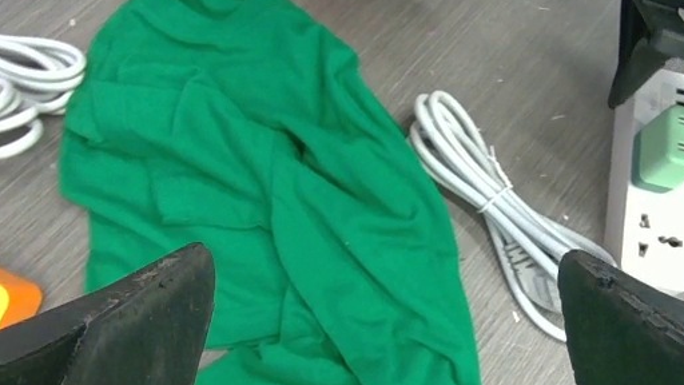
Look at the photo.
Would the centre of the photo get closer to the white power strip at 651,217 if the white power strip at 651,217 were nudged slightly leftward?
yes
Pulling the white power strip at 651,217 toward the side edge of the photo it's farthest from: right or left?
left
